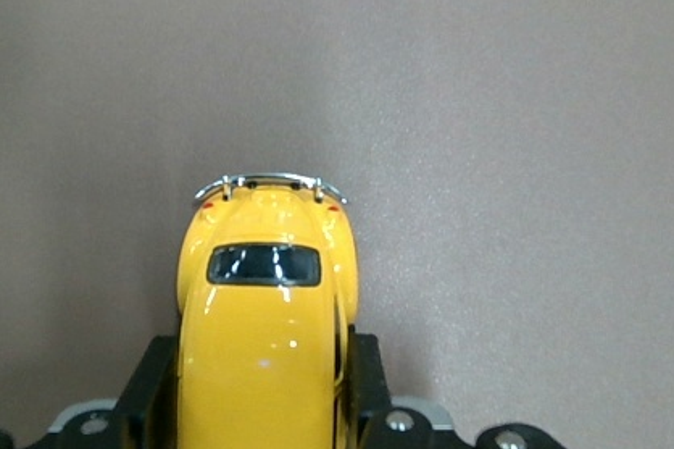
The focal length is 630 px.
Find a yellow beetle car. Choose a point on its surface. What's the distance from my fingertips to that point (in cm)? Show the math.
Where the fingertips would meet: pixel (262, 369), depth ≈ 16.4 cm
Yellow beetle car: pixel (270, 255), depth ≈ 13.6 cm
Forward = object depth - fingertip depth = 13.6 - 16.4 = -2.8 cm
Right of the fingertips ≈ 0.3 cm
Down from the fingertips ≈ -3.5 cm
Total distance = sqrt(forward^2 + right^2 + down^2) = sqrt((-2.8)^2 + 0.3^2 + (-3.5)^2) = 4.5 cm
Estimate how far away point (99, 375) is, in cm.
16.2
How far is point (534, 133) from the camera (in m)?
0.177
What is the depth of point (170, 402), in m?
0.146
